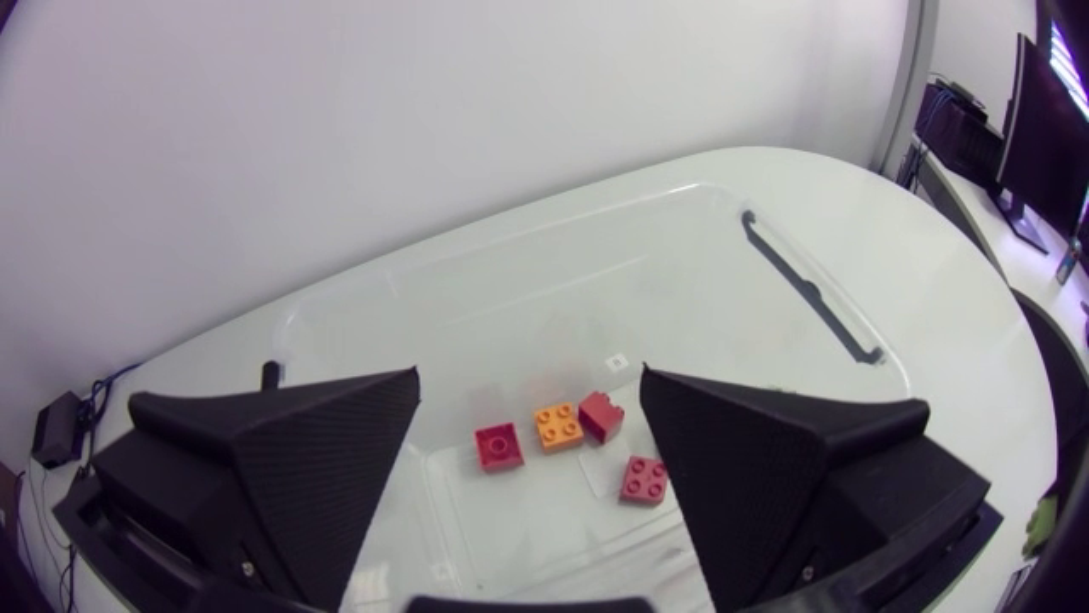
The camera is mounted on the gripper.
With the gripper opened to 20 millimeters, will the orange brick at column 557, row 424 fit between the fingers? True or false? false
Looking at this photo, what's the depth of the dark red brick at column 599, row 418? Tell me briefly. It's 274 millimeters away.
